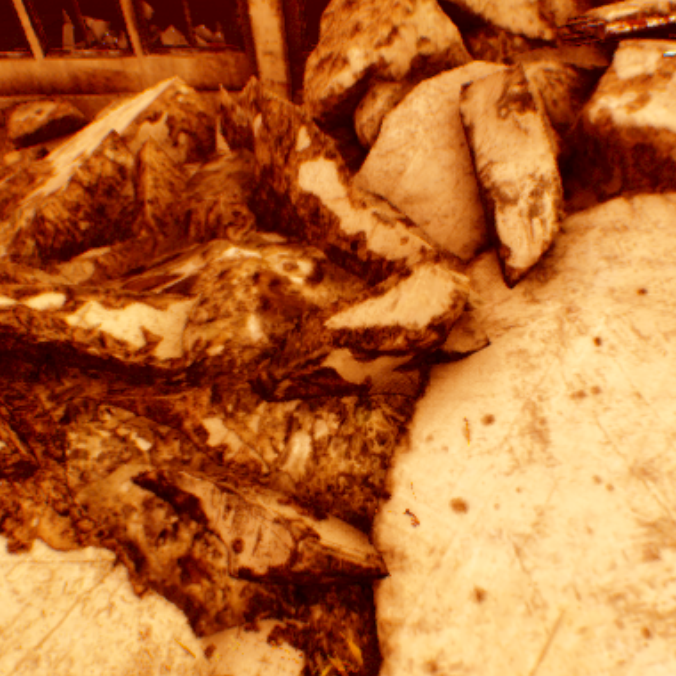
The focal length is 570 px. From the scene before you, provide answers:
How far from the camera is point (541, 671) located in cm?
246

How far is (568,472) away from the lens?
302 cm

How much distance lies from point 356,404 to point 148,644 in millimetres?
1737

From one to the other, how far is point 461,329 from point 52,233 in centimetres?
317

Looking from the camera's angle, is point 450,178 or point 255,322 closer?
point 255,322

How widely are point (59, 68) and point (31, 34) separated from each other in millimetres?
462

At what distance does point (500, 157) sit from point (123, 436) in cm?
326

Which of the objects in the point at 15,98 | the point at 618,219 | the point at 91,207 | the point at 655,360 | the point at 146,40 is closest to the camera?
the point at 655,360

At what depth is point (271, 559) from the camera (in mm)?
3045

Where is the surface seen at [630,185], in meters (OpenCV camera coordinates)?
(2.23, -1.14, 4.29)

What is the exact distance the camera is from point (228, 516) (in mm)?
3129

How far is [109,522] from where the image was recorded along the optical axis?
3.22m

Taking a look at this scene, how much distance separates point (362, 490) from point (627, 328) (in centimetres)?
195

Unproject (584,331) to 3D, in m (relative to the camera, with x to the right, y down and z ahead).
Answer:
(1.59, -0.03, 3.57)

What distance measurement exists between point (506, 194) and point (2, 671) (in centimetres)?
409

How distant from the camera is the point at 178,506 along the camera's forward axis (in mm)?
3220

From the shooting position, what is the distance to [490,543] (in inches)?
114

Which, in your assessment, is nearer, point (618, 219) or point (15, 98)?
point (618, 219)

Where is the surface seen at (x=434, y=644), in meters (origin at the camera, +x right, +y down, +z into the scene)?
(0.48, 1.52, 2.66)

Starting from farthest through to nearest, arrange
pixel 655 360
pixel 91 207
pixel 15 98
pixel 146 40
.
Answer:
pixel 15 98
pixel 146 40
pixel 91 207
pixel 655 360

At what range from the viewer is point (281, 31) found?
25.4 ft

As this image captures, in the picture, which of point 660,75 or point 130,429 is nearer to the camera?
point 130,429

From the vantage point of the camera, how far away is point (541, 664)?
2.48 metres
